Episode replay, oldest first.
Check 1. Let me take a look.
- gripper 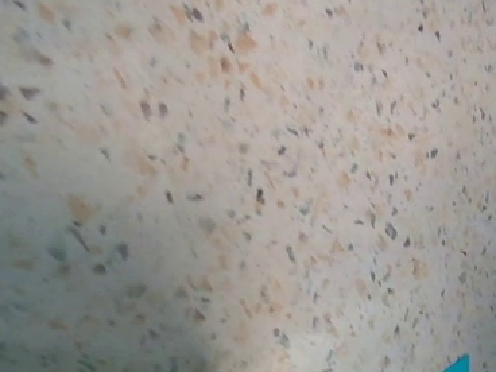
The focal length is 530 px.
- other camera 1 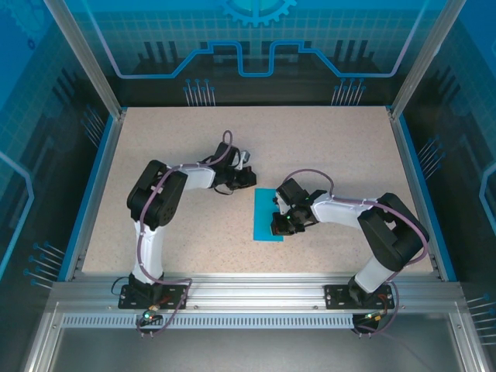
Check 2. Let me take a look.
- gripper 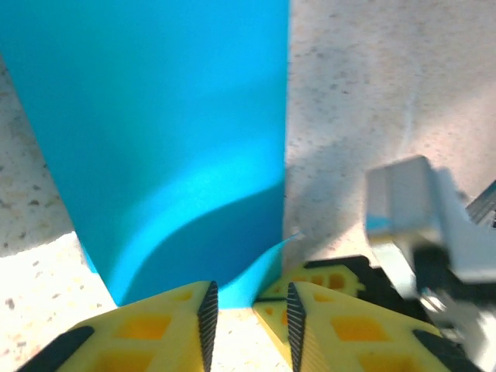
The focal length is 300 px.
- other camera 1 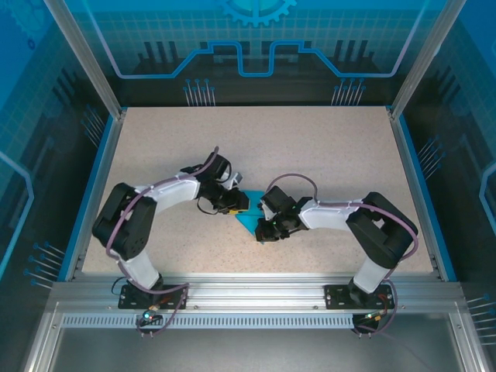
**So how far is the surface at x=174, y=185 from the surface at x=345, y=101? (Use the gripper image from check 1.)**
Just about 50 millimetres.

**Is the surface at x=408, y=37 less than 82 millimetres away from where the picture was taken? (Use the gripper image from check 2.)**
no

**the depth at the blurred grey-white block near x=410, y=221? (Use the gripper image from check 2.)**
97 millimetres from the camera.

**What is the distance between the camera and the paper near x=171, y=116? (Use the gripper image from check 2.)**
Roughly 111 millimetres from the viewpoint.

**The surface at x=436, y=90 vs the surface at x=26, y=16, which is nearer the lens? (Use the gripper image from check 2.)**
Looks like the surface at x=26, y=16.

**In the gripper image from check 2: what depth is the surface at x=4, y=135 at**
Maybe 83 millimetres.

